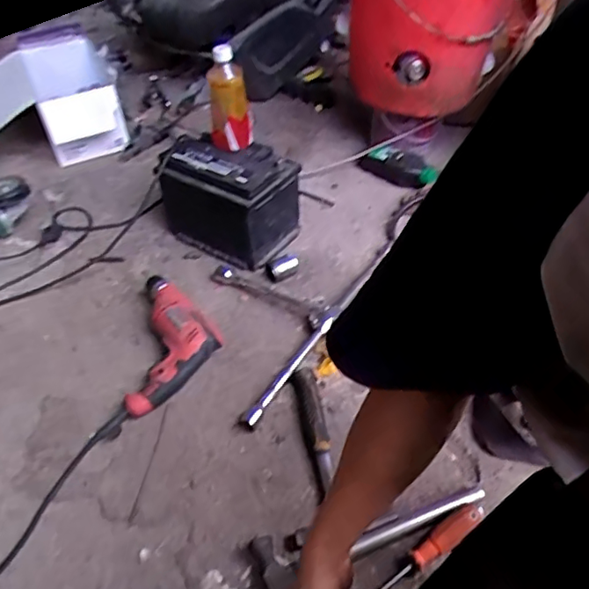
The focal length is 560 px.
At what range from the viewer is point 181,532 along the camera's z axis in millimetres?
748

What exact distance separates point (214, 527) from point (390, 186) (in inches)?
32.78

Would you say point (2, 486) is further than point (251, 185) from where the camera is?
No

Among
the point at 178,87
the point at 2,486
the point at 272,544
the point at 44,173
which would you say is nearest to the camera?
the point at 272,544

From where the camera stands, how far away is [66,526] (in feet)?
2.471

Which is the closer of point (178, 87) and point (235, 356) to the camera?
point (235, 356)

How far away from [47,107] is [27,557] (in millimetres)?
881

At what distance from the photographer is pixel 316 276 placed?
43.58 inches

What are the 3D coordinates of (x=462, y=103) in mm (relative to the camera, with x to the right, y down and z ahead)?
(352, -400, 1165)

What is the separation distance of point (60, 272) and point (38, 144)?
34.7 cm

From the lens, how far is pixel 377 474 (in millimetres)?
480

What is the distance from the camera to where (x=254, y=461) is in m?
0.823

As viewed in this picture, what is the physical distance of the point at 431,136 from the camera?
1.350 metres

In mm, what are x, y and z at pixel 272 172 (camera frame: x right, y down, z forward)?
(-40, -227, 1037)

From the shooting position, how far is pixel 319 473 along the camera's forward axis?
2.655 feet

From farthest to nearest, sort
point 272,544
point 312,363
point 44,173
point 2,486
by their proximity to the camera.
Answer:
1. point 44,173
2. point 312,363
3. point 2,486
4. point 272,544

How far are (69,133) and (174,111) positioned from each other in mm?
324

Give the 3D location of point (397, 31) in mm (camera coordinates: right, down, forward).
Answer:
(199, -508, 1075)

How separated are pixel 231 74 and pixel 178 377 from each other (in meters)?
0.521

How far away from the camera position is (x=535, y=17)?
129.2cm

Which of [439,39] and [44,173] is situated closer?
[439,39]

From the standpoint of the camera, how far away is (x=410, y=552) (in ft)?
2.375

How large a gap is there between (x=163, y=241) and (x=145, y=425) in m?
0.451
